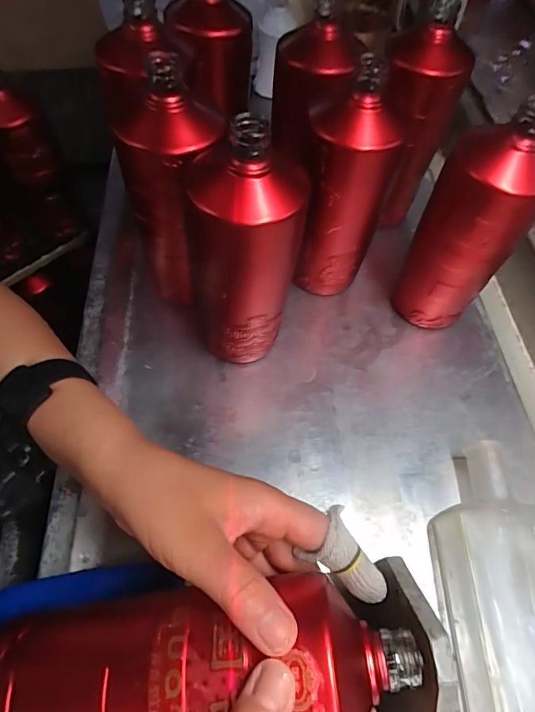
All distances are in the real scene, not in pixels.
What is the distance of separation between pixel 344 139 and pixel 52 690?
373 millimetres

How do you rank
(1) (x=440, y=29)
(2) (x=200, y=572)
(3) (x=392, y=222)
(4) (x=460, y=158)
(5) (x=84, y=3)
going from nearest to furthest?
(2) (x=200, y=572)
(4) (x=460, y=158)
(1) (x=440, y=29)
(3) (x=392, y=222)
(5) (x=84, y=3)

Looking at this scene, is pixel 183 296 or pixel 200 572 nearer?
pixel 200 572

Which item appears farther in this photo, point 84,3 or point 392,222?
point 84,3

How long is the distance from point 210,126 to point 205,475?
0.252m

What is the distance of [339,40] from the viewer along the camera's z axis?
0.374m

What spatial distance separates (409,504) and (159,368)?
0.250 meters

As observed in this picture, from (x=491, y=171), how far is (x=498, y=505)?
0.809ft

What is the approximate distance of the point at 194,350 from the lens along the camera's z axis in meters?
0.426

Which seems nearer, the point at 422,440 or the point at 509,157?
the point at 509,157

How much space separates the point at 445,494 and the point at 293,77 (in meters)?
0.369

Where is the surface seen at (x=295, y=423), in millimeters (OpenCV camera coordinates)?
(25, 60, 394)

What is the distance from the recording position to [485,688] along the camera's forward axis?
277 millimetres

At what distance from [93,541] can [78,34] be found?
35.26 inches

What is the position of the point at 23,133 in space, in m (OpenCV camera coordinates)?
(-0.281, -0.257, 0.513)

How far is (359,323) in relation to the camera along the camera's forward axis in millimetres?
457

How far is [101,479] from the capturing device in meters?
0.231

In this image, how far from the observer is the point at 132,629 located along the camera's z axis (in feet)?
0.743

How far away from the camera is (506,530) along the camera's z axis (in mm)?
316

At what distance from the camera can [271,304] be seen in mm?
347

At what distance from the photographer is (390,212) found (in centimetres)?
51.6

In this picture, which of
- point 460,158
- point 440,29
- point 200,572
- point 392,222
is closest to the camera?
point 200,572

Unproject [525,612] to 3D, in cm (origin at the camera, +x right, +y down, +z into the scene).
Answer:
(16.8, 16.7, 29.0)
